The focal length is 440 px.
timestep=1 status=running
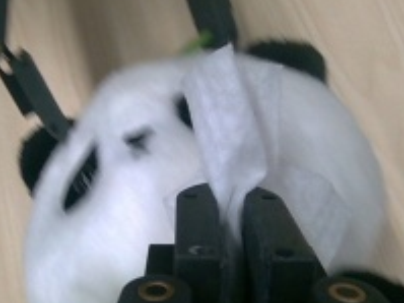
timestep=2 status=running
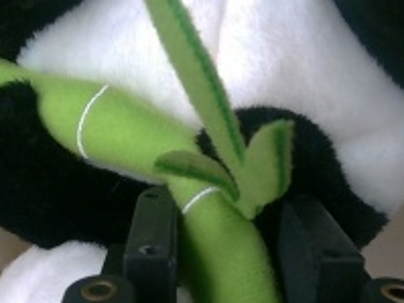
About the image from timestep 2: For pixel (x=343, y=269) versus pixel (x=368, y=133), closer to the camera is pixel (x=343, y=269).
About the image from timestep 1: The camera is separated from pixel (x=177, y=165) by 10.7 cm.
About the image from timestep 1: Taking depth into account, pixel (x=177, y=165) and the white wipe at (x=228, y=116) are 1.7 cm apart.
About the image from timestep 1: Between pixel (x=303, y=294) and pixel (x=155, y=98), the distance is 7.8 cm.
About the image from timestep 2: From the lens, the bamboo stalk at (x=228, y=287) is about 8.3 cm away.
